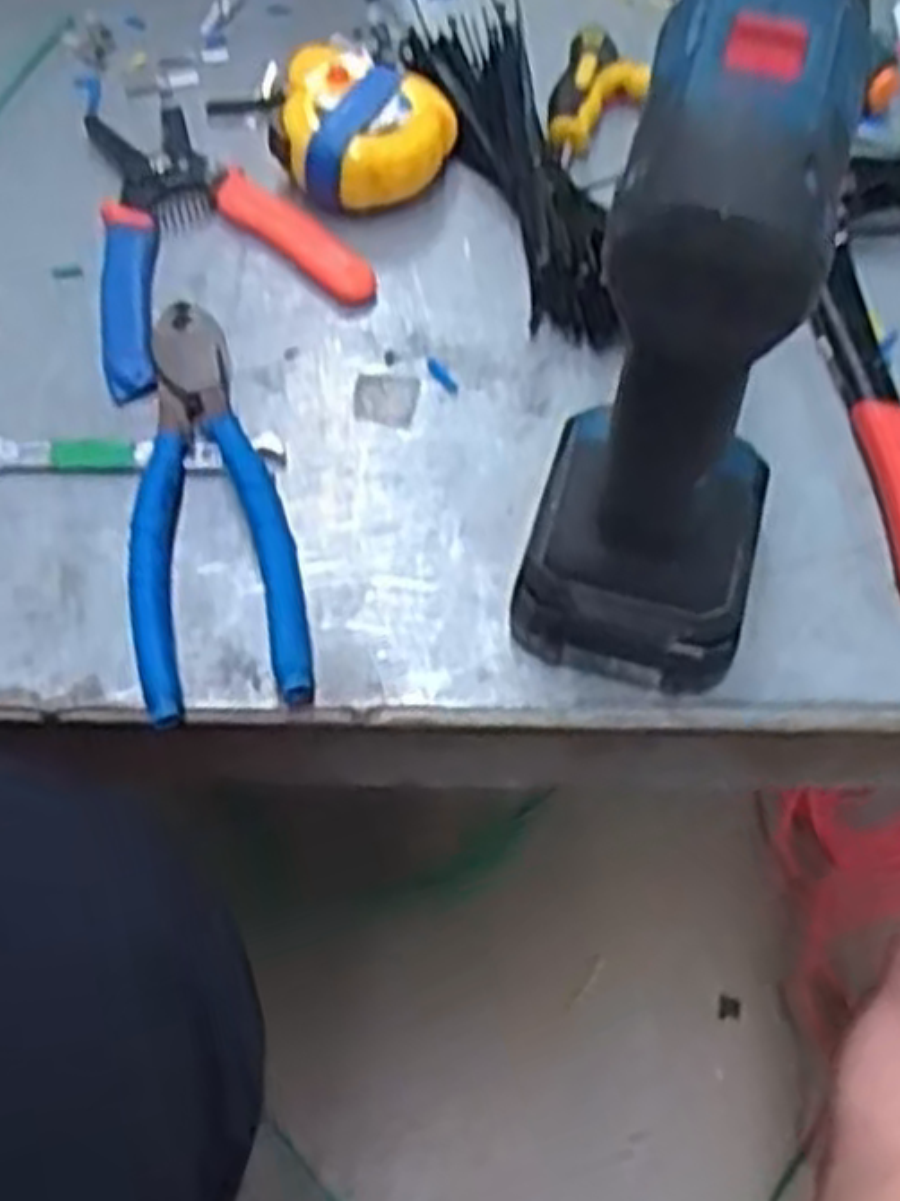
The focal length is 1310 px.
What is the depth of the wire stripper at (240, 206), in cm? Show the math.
Edge pixels: (116, 131), (116, 404)
Physical span ~ 11.1 cm
Span in the image = 404 - 131 = 273 px
Distance = focal length * physical span / span in the image = 1310 * 11.1 / 273 = 53.3 cm
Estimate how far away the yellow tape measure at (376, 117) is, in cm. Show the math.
Edge pixels: (270, 127), (459, 127)
Physical span ~ 8.0 cm
Span in the image = 459 - 270 = 189 px
Distance = focal length * physical span / span in the image = 1310 * 8.0 / 189 = 55.4 cm
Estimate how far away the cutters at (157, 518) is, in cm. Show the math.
Edge pixels: (185, 301), (159, 724)
Physical span ~ 14.6 cm
Span in the image = sqrt((185 - 159)**2 + (724 - 301)**2) = 424 px
Distance = focal length * physical span / span in the image = 1310 * 14.6 / 424 = 45.1 cm
